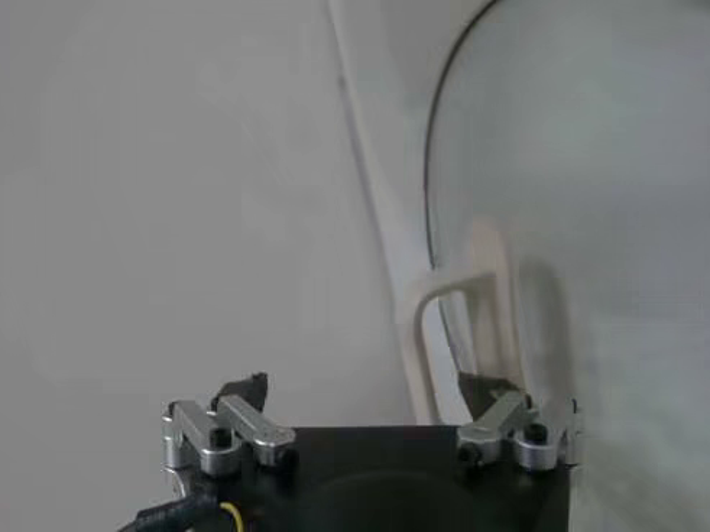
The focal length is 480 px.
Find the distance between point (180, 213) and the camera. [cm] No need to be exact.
Point (180, 213) sits about 49 cm away.
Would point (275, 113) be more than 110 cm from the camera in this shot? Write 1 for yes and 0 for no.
0
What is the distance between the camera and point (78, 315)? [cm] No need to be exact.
Around 48 cm.
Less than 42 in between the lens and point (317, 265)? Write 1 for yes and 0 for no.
1
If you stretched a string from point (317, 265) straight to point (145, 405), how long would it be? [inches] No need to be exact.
Around 10 in, point to point.
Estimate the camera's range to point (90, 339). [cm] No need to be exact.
Maybe 49 cm.
